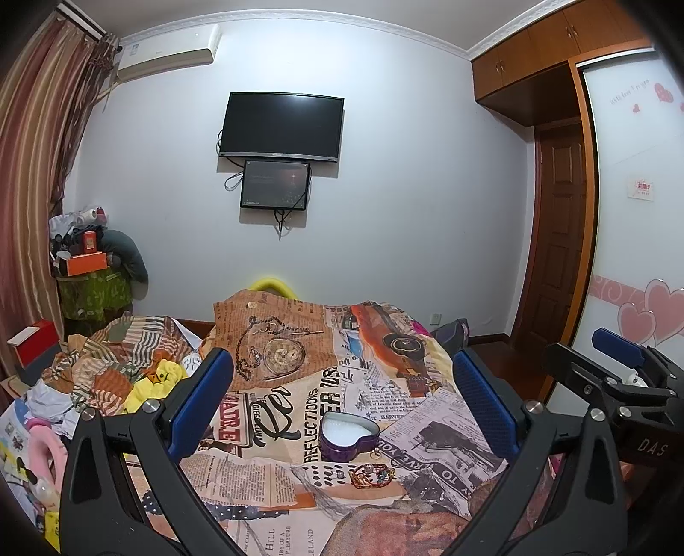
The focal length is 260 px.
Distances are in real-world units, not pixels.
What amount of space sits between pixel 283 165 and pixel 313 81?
650 millimetres

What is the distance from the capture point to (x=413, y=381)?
22.70 inches

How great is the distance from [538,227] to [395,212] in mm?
1307

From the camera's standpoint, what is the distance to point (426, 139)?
1594 millimetres

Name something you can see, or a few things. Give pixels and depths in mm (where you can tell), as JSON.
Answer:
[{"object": "bed cover", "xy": [385, 398], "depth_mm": 506}, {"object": "small ring", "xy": [374, 454]}, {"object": "heart-shaped tin", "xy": [349, 436], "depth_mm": 360}]

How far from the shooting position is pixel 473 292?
6.370 feet

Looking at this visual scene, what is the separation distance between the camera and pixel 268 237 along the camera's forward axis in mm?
1564

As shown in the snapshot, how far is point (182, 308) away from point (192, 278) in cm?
23.2

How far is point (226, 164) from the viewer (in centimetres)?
140.9

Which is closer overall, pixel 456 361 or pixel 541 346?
pixel 456 361

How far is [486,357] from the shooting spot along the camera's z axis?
1.85 meters

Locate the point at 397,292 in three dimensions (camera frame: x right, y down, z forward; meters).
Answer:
(0.383, 0.119, 1.809)

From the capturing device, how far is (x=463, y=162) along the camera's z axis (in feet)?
5.50

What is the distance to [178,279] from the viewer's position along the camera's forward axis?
4.905ft

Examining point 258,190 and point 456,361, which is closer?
point 456,361

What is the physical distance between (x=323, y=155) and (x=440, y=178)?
2.728 feet

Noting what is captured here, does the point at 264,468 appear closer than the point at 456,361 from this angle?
No

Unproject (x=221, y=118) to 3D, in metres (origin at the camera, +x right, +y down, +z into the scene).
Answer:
(-0.773, -1.000, 1.327)
